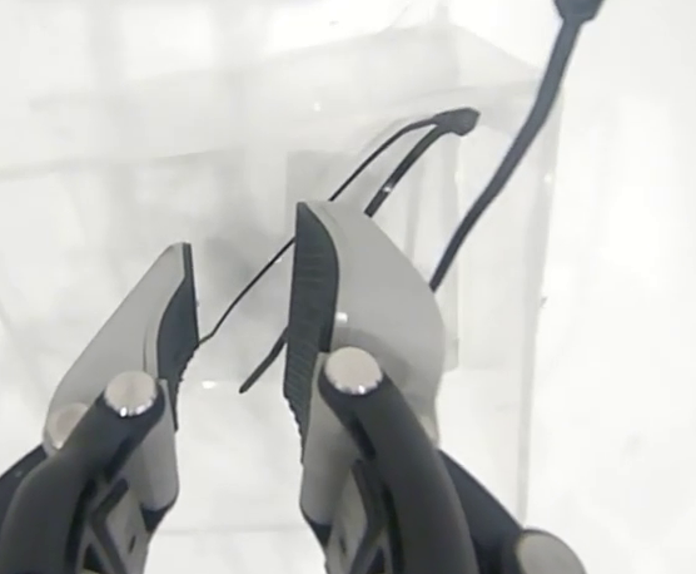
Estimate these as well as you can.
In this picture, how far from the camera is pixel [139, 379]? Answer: 3.3in
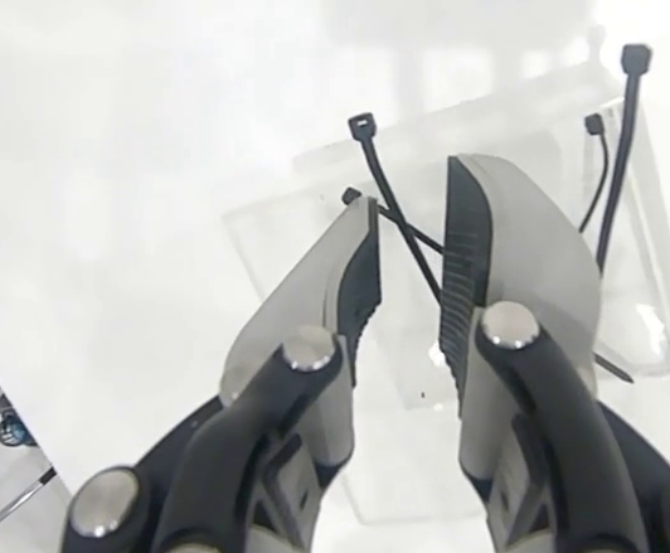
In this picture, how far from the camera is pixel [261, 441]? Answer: 3.2in
